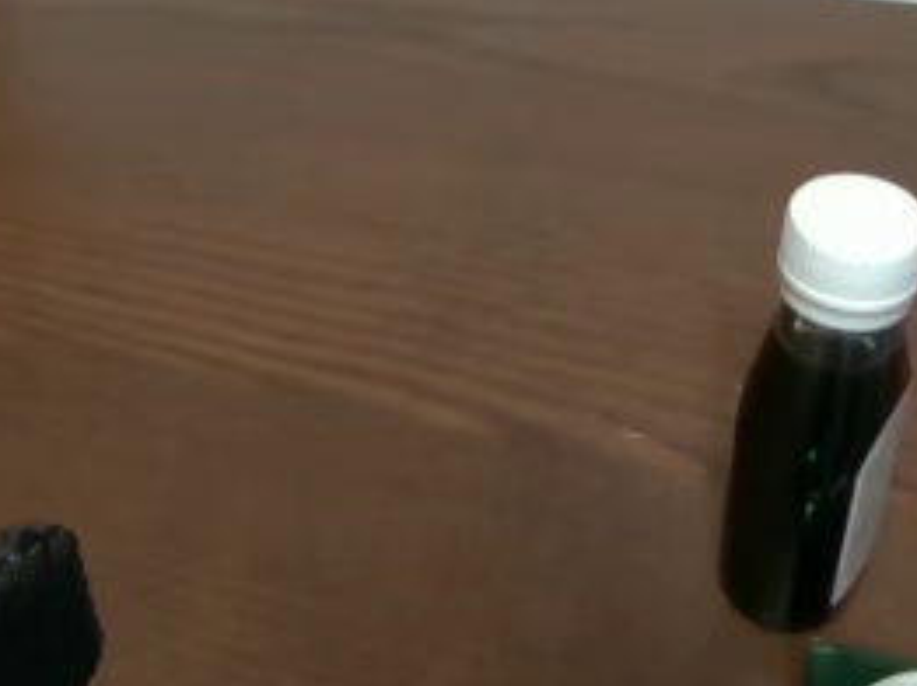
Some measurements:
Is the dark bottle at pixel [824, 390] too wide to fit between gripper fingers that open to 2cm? Yes.
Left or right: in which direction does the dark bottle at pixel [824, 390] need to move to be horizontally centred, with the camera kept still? Left.
